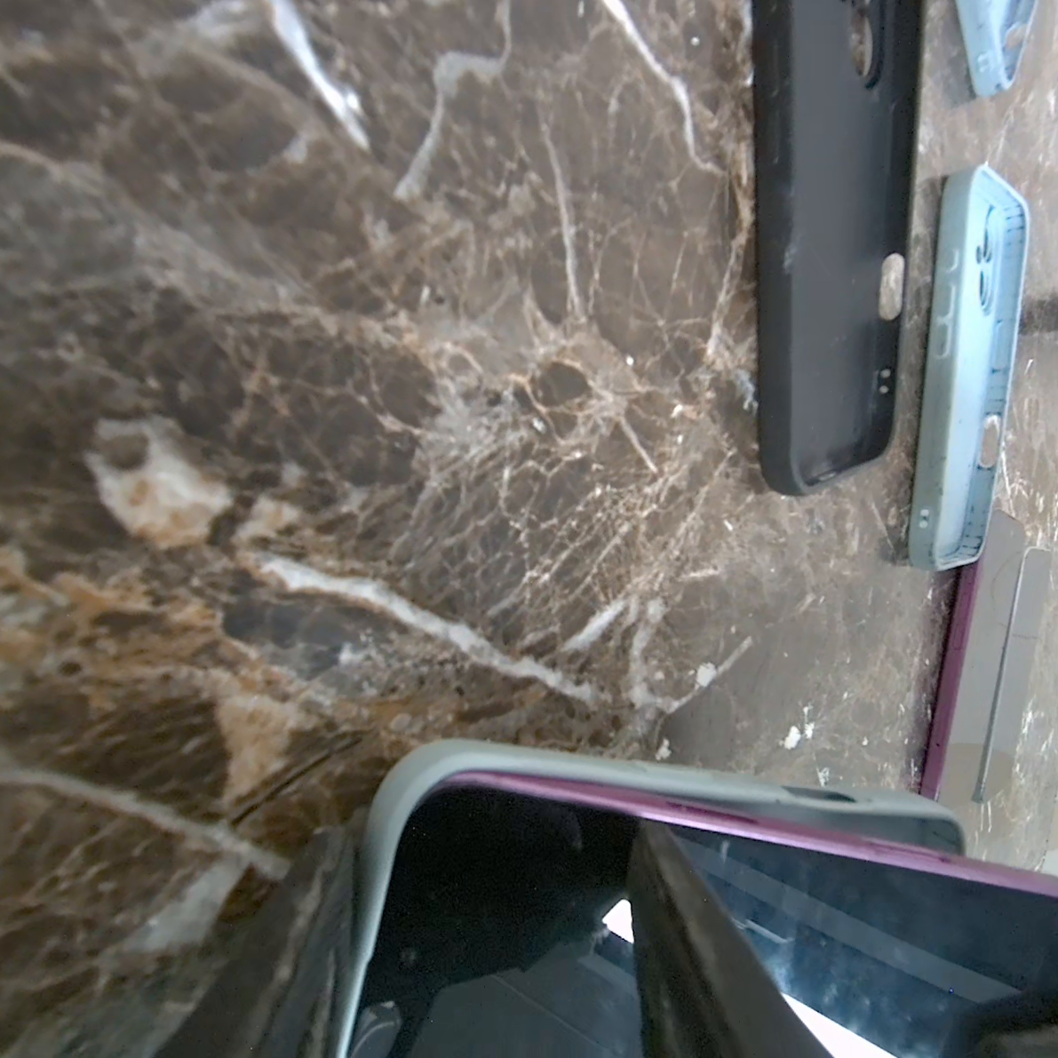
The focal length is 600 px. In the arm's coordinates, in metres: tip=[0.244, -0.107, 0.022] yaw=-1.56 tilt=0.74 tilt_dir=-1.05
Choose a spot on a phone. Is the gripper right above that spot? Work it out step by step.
Phone: at (499, 978)
Going straight down, the gripper lands at: (454, 844)
Error right in the image ~ 0.007 m
Error up in the image ~ -0.024 m
Image right, in the arm's axes = (cos(yaw), sin(yaw)) = (cos(-1.56), sin(-1.56)) = (0.011, -1.000)
Image up, in the arm's axes = (-sin(yaw), cos(yaw)) = (1.000, 0.011)
Move = error right * image right + error up * image up = 0.007 * (0.011, -1.000) + (-0.024) * (1.000, 0.011) = (-0.024, -0.007) m
Goal = tip + move = (0.244, -0.107) + (-0.024, -0.007) = (0.220, -0.114) m
Distance to move = sqrt((-0.024)**2 + (-0.007)**2) = 0.025 m
Lined up (within 0.02 m)? 0.025 >= 0.02, so no
